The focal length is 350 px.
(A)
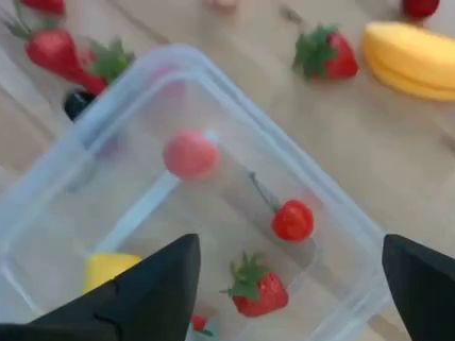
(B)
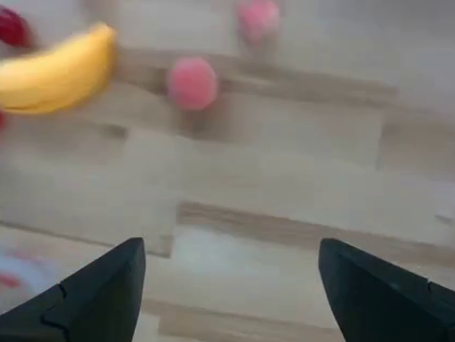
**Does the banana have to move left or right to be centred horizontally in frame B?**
Right

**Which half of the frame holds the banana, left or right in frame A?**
Right

